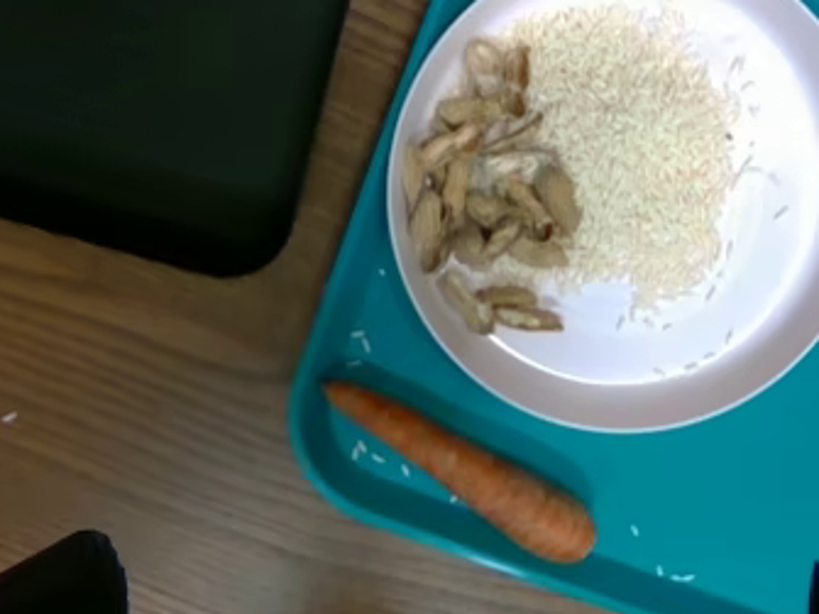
TCP lateral offset to the white round plate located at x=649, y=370 (centimeters): right 7.5
hand lateral shift for the carrot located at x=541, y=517 (centimeters): right 2.9
the white round plate forward offset from fingertips along the approach axis (centimeters): 21.3
the carrot offset from fingertips along pointing direction (centimeters): 17.6
